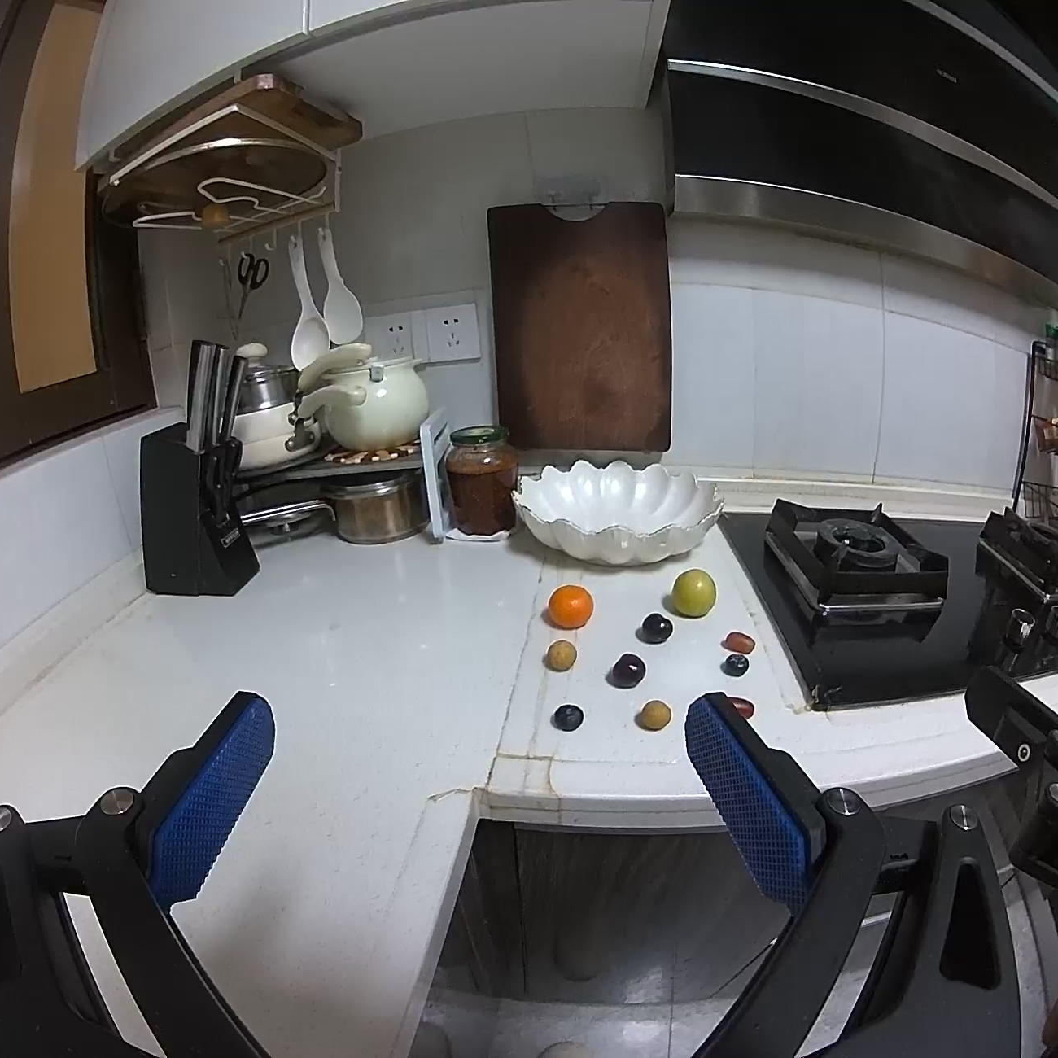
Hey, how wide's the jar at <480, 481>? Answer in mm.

94 millimetres

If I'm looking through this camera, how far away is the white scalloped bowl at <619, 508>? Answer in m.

0.740 metres

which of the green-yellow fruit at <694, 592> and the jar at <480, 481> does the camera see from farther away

the jar

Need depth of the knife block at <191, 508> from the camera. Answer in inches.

21.7 inches

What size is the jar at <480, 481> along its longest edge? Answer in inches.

6.2 inches

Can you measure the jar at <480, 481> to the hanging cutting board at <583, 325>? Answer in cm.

28.2 centimetres

